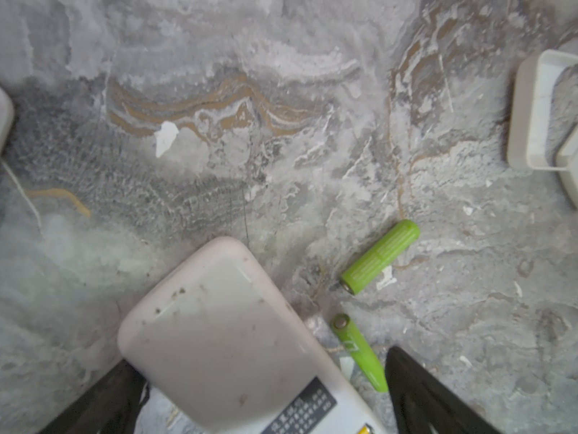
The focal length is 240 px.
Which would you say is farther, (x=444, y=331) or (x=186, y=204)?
(x=444, y=331)

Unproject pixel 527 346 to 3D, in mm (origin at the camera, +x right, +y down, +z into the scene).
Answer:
(158, 81, 178)

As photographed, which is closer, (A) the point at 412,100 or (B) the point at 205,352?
(B) the point at 205,352

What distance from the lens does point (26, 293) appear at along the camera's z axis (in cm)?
7.5

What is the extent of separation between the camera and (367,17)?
115 millimetres

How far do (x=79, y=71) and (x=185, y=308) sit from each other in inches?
3.30

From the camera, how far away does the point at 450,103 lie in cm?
13.6

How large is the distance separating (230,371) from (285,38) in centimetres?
12.3

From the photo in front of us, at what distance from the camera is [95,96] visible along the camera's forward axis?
0.079 meters

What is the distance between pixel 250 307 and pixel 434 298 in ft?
0.368

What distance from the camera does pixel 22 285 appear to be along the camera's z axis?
0.245 ft

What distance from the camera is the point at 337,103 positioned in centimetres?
11.3

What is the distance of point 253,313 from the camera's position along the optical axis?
0.086 meters

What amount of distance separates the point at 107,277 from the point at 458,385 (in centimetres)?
20.1

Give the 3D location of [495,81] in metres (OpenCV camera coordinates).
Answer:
(0.109, -0.067, 0.145)

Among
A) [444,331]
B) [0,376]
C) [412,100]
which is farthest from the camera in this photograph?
[444,331]

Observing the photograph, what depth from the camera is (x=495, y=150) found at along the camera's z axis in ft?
0.493

